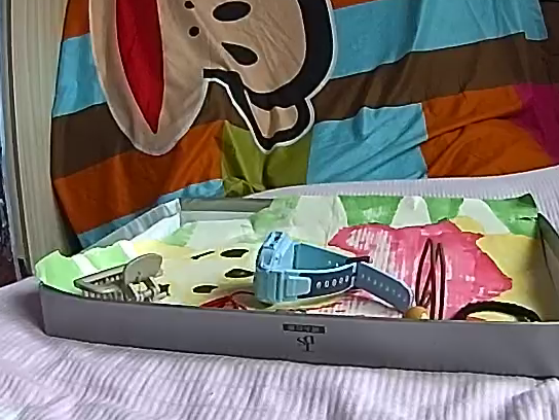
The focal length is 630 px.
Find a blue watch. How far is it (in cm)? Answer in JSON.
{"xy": [322, 275], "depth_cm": 42.1}
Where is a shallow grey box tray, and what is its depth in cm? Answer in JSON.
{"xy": [311, 347], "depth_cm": 34.6}
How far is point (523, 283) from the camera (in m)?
0.46
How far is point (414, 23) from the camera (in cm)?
152.4
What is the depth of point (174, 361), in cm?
34.9
